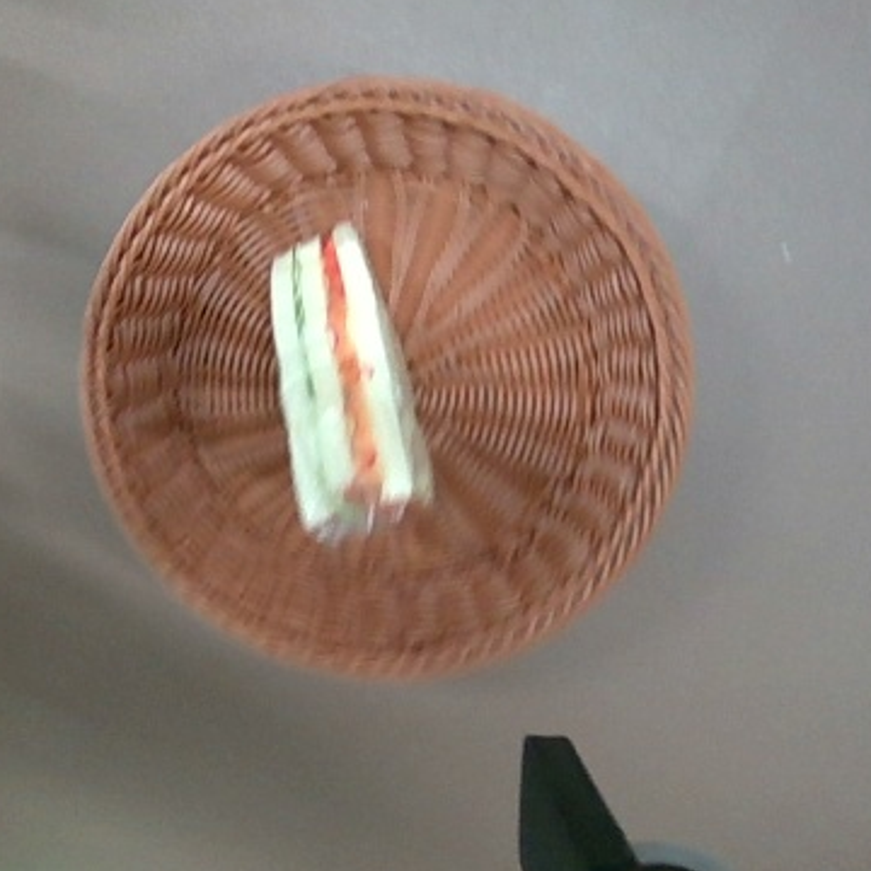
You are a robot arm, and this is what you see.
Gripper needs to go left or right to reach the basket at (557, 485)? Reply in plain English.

The lateral correction needed for the basket is to the right.

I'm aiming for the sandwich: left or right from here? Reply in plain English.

The side of the gripper that the sandwich is on is the right.

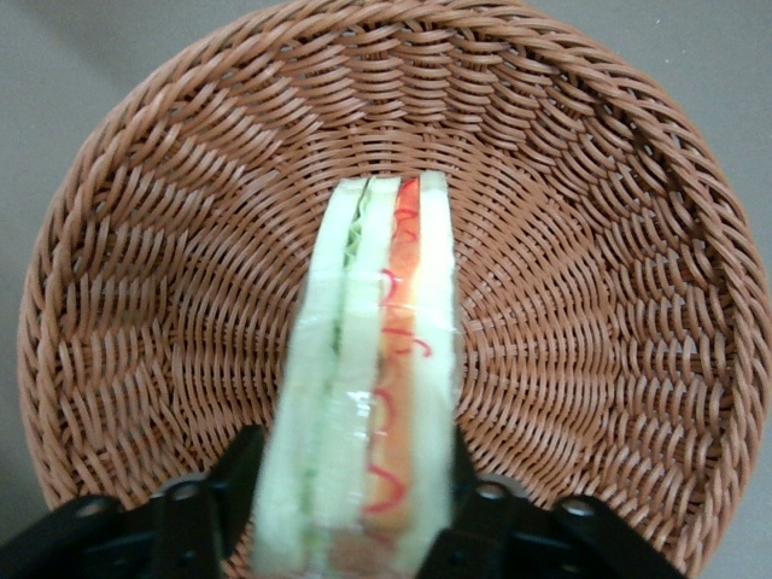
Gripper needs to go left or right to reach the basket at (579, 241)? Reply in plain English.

The lateral correction needed for the basket is to the right.

